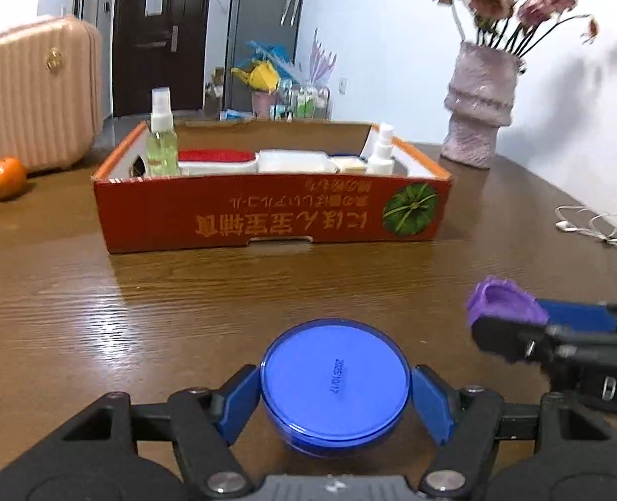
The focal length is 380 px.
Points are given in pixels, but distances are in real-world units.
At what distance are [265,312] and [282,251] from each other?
8.2cm

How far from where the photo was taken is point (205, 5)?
3.70m

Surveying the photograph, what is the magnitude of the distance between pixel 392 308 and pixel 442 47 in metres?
1.11

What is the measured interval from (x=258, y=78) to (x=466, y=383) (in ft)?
8.93

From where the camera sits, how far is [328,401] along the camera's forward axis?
134 mm

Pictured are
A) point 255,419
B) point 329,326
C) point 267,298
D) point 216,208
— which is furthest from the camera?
point 216,208

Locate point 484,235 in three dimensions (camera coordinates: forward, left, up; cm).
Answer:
(40.6, -20.5, 2.0)

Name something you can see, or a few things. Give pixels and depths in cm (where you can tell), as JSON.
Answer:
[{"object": "round blue tin", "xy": [335, 382], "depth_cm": 13.8}, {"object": "cap", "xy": [505, 299], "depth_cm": 18.4}, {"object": "pink suitcase", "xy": [19, 96]}, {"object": "wooden table", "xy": [89, 297], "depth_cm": 25.7}, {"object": "orange cardboard box", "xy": [269, 219], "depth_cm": 32.3}]

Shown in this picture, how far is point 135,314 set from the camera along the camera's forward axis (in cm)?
24.7

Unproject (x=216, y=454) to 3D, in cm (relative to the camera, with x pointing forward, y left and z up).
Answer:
(6.7, 2.0, -4.1)

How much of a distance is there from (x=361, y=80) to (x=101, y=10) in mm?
3508

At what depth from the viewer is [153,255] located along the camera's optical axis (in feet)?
1.02

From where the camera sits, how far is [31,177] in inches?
18.67

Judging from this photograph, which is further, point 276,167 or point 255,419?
point 276,167

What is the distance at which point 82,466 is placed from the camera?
5.4 cm

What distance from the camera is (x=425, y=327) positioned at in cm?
26.2

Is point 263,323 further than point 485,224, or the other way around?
point 485,224

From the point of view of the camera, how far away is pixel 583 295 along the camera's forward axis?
0.32 m
